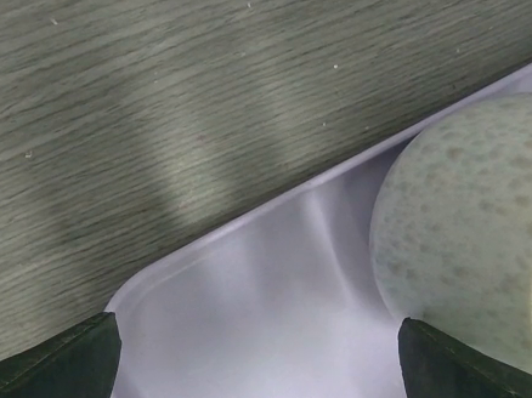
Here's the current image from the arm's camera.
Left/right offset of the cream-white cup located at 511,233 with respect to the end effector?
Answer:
right by 2.4 in
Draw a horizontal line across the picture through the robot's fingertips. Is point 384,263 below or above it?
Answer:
above
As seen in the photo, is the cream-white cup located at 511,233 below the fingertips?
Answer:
no
